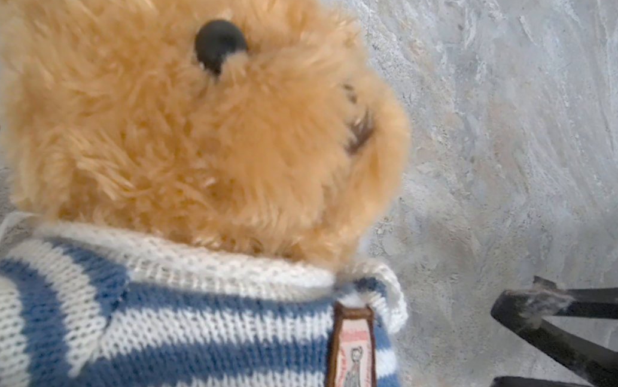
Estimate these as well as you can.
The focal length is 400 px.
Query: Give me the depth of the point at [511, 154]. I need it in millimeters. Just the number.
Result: 334
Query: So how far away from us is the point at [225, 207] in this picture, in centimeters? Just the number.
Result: 9
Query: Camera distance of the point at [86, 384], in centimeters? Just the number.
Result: 7
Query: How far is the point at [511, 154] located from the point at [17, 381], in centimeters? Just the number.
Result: 34
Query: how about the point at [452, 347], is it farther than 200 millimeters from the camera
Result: Yes.
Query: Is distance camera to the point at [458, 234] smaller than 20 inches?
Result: Yes.
